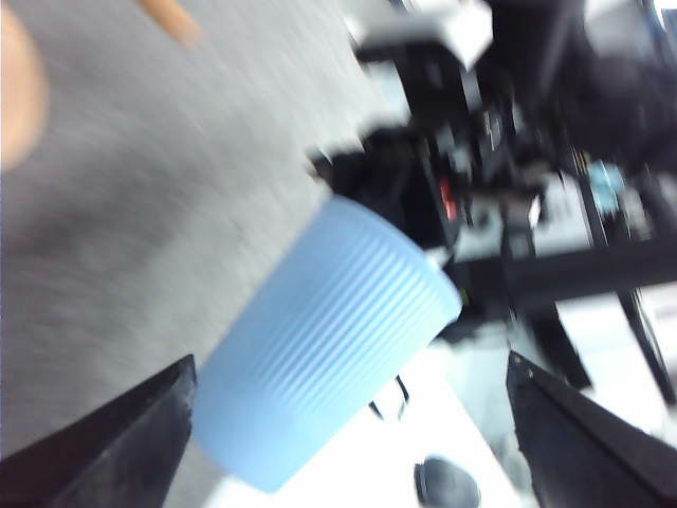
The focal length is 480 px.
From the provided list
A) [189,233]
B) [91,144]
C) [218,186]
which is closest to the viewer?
[91,144]

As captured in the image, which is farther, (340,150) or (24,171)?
(24,171)

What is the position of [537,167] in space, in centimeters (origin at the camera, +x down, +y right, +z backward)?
(-4.9, 10.7, -27.8)

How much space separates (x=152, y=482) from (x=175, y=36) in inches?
5.69

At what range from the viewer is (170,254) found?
1.112ft

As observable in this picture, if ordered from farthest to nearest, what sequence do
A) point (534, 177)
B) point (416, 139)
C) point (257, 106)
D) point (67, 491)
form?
point (257, 106) → point (534, 177) → point (416, 139) → point (67, 491)

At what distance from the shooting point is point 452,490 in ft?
1.713

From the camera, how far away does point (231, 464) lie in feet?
0.517

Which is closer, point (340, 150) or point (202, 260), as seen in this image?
point (340, 150)

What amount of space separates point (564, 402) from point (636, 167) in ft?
0.890

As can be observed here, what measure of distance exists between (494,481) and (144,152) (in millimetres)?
576

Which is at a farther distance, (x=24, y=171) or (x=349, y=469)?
(x=349, y=469)

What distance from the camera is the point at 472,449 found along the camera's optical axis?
2.024ft

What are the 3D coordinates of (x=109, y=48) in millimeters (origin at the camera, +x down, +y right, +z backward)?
(-154, -182, -362)

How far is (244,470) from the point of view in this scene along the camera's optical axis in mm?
158

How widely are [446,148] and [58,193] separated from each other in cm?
22.8

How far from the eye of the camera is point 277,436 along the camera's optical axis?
0.516ft

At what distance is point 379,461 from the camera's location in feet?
1.478

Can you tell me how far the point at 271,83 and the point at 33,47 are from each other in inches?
10.40

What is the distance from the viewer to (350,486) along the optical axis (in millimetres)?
405

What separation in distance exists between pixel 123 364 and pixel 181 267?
0.082m

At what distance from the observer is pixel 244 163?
448 millimetres

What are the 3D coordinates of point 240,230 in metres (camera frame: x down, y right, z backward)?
(-0.020, -0.095, -0.409)
